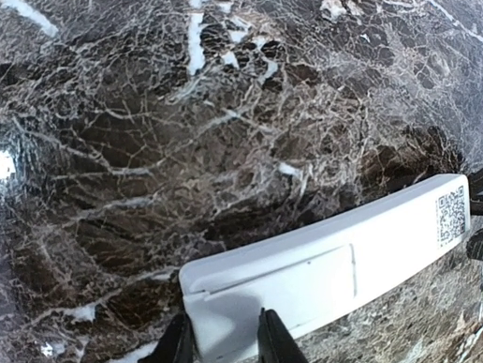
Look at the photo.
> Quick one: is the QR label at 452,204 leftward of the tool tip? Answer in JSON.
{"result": false}
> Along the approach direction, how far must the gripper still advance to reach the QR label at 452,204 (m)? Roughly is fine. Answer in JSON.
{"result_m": 0.04}
